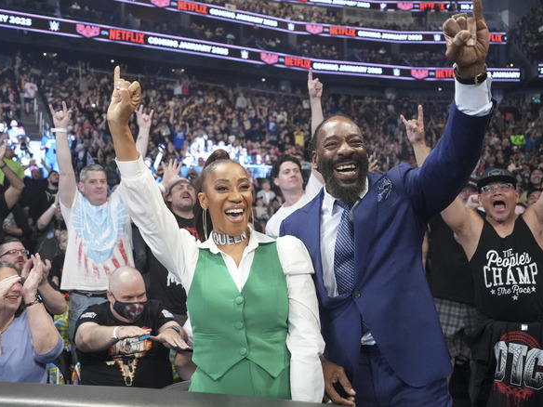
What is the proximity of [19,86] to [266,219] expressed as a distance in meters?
9.53

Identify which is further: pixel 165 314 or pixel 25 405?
pixel 165 314

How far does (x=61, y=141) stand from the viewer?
14.6ft

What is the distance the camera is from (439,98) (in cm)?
2512

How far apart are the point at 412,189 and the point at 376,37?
2360 centimetres

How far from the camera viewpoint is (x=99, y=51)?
747 inches

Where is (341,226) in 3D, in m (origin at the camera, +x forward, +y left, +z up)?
(2.12, -0.25, -0.08)

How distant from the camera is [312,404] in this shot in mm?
1396

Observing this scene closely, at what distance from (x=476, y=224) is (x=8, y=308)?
8.65 feet

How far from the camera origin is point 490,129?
20.1 metres

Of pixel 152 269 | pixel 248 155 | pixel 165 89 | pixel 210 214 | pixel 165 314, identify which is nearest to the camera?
pixel 210 214

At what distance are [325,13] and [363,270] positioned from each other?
1002 inches

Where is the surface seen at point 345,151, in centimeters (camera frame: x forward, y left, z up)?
(213, -27, 19)

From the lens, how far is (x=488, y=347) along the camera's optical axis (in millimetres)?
3265

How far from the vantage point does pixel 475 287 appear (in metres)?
3.43

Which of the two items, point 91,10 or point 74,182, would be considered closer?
point 74,182

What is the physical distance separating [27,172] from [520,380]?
31.5 feet

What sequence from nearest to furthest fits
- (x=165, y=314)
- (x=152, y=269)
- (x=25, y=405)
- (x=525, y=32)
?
(x=25, y=405), (x=165, y=314), (x=152, y=269), (x=525, y=32)

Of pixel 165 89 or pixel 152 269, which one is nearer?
pixel 152 269

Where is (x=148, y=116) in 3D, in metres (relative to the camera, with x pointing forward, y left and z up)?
(4.13, 0.85, 0.60)

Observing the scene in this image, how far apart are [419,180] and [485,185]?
1599mm

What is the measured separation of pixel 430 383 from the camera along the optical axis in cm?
194

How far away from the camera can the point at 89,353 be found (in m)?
3.31
